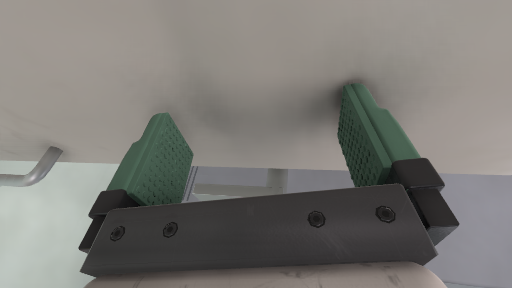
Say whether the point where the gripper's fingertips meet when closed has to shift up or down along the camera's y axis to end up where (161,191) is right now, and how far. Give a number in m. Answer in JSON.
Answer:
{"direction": "down", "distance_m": 0.035}

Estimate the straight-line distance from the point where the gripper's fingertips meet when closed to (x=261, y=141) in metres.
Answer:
0.04

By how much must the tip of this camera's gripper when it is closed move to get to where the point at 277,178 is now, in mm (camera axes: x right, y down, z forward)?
(23, 49, 109)

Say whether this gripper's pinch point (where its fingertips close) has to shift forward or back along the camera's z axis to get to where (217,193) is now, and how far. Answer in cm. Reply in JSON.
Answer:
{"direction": "forward", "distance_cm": 11.4}

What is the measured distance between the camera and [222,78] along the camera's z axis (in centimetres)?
12.0

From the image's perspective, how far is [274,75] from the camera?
11.4cm

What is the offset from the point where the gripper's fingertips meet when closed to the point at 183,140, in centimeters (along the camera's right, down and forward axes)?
(-4.6, 0.9, 0.6)

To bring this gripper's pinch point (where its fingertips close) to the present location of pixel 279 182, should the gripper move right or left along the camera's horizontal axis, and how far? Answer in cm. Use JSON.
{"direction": "right", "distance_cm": 2.5}

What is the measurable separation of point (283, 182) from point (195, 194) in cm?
10.1

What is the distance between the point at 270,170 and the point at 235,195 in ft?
0.16

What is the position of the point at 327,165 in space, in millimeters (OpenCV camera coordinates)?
(61, 18, 188)

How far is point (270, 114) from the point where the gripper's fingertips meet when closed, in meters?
0.01

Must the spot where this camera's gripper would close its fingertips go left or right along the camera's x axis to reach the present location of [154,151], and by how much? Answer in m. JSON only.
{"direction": "left", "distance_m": 0.050}

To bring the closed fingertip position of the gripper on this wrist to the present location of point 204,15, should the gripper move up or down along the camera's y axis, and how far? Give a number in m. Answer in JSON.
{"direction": "up", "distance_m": 0.042}

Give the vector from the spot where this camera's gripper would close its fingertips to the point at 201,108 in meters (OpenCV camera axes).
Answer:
(-0.037, -0.012, 0.014)

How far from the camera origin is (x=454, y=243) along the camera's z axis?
751 mm

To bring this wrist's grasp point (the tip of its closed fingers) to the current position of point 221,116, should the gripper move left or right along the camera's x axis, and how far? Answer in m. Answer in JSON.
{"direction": "left", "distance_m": 0.024}

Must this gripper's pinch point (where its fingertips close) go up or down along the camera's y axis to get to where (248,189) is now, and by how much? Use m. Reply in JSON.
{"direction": "down", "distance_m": 0.061}

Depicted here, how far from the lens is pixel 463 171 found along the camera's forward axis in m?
0.17
